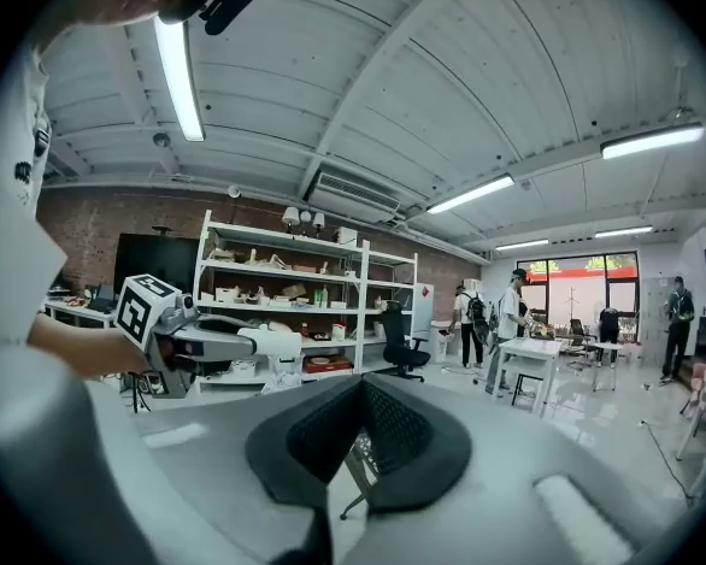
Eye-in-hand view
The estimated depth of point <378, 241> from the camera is 3.35m.
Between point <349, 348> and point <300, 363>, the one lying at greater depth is point <349, 348>.
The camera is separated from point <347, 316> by 2.92m.
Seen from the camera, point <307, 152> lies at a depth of 1.66m.
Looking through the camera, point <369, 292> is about 3.13m away.
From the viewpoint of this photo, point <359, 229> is 3.18m away.
